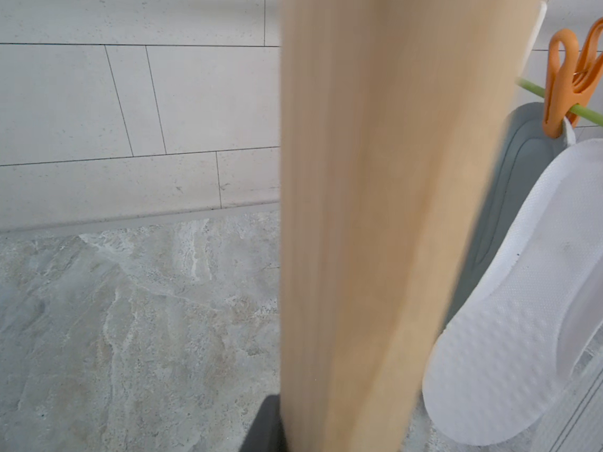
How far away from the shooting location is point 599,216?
197 mm

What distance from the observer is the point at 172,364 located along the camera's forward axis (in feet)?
1.102

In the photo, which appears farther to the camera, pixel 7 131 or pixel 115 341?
pixel 7 131

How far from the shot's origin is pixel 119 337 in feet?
1.152

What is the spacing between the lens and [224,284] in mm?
397

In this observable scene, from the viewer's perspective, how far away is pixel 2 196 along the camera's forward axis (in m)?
0.424

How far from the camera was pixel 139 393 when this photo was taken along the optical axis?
318 millimetres

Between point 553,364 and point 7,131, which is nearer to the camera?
point 553,364

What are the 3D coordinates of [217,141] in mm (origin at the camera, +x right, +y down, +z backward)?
(-103, -98, -441)

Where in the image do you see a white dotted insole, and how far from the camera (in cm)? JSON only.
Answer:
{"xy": [543, 312], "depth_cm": 22.4}

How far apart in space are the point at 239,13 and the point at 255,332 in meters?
0.302

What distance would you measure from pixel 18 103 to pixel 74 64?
0.070 m

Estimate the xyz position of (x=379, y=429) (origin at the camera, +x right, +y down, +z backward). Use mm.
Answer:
(13, 30, -58)

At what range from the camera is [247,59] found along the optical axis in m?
0.385

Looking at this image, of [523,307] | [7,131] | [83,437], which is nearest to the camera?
[523,307]

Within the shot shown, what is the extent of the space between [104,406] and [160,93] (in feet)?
0.938

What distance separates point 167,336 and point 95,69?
0.258 metres

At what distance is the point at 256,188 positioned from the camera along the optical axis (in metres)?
0.499
